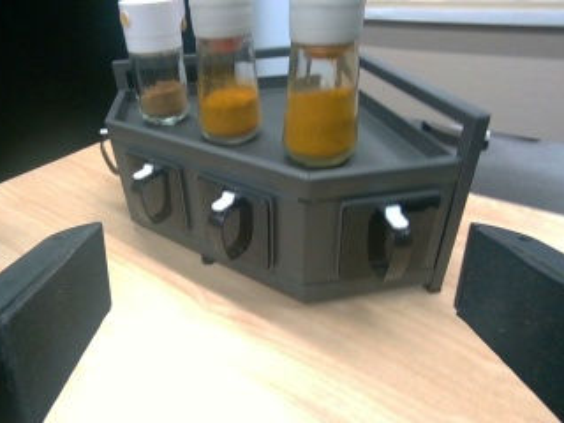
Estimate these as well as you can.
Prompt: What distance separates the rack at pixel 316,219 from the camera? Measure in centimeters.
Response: 31.6 centimetres

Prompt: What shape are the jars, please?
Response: Roughly cylindrical

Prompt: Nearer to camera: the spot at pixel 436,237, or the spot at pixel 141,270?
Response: the spot at pixel 436,237

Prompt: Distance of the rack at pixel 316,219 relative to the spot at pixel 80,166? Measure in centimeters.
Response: 51.7 centimetres

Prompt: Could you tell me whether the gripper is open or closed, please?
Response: The gripper is open.

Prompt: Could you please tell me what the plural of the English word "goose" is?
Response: Geese

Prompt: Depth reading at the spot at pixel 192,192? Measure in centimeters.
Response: 37.2 centimetres

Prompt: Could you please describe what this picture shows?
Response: A dark grey rack with small black-handled drawers stands on a light wooden surface, with three white-capped glass jars of brown and orange-yellow powder on top and gripper jaws at either side.

